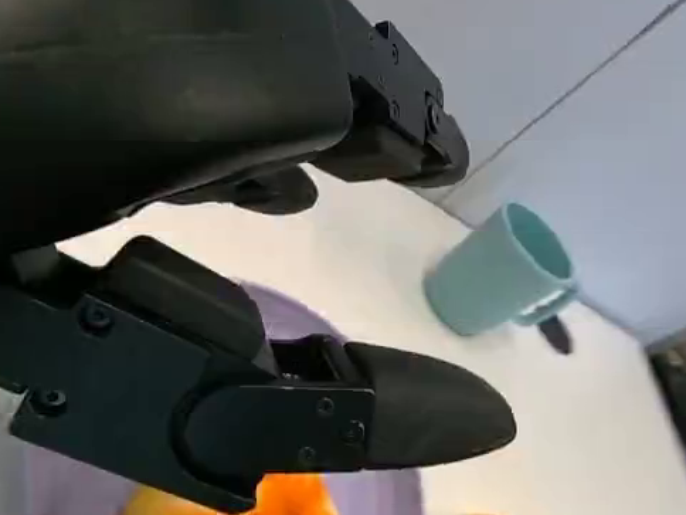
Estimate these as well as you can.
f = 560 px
Query: Judging from the image, how far is the spot at pixel (x=569, y=68) from the spot at pixel (x=552, y=365)?
A. 27.3 cm
B. 6.0 cm
C. 12.8 cm
Result: A
Query: Which has the larger distance to the camera, the spot at pixel (x=322, y=321) or the spot at pixel (x=569, y=68)?
A. the spot at pixel (x=569, y=68)
B. the spot at pixel (x=322, y=321)
Result: A
Query: Give the depth of the spot at pixel (x=520, y=175) relative to the camera.
A. 117.1 cm
B. 53.3 cm
Result: B
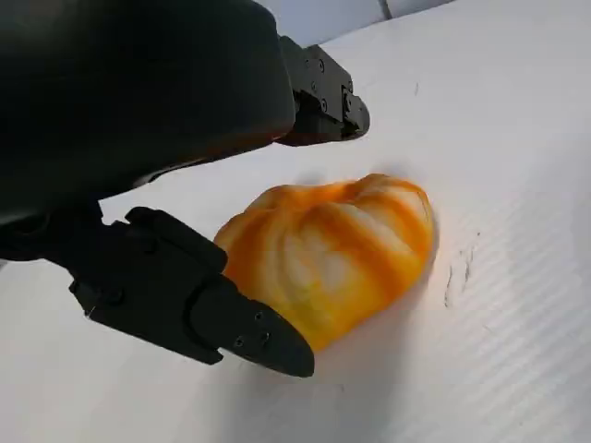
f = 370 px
Query: Judging from the image, how far is the orange-and-white striped bread @ (x=332, y=252) from the spot at pixel (x=52, y=390)?
A. 29.7 cm
B. 21.1 cm
C. 41.8 cm
D. 59.0 cm
Result: B
Query: Which has the larger distance to the camera, the orange-and-white striped bread @ (x=332, y=252) or the spot at pixel (x=488, y=17)?
A. the spot at pixel (x=488, y=17)
B. the orange-and-white striped bread @ (x=332, y=252)
Result: A
Query: Give the depth of the spot at pixel (x=283, y=274) relative to the camera.
A. 6.3 cm
B. 13.3 cm
C. 28.3 cm
D. 60.2 cm
Result: B
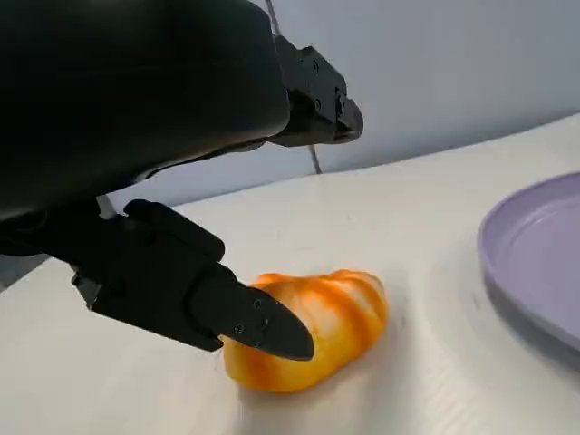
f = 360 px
Query: Judging from the image, how far is the roll @ (x=317, y=321) from the spot at pixel (x=442, y=325)?
A. 14.6 cm
B. 8.2 cm
Result: B
Query: Which has the larger distance to the camera, the spot at pixel (x=366, y=405) or the spot at pixel (x=489, y=162)?
A. the spot at pixel (x=489, y=162)
B. the spot at pixel (x=366, y=405)
Result: A
Query: Give the depth of the spot at pixel (x=366, y=167) relative to the camera.
A. 146.7 cm
B. 87.5 cm
C. 52.2 cm
D. 245.8 cm
Result: C
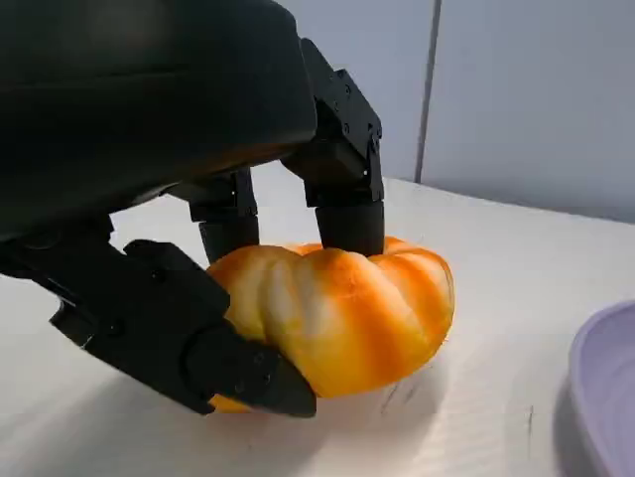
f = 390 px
Query: Judging from the image, how far is the orange-and-white ribbed bread roll @ (x=338, y=312) from the spot at pixel (x=293, y=440)?
A. 3.3 cm
B. 6.0 cm
Result: B
Query: Which has the larger distance to the camera, the spot at pixel (x=471, y=236) or the orange-and-white ribbed bread roll @ (x=338, y=312)?
A. the orange-and-white ribbed bread roll @ (x=338, y=312)
B. the spot at pixel (x=471, y=236)
Result: B
Query: Give the depth of the spot at pixel (x=293, y=440) relative to the camera.
A. 3.2 cm
B. 1.5 cm
C. 6.7 cm
D. 14.0 cm
Result: D
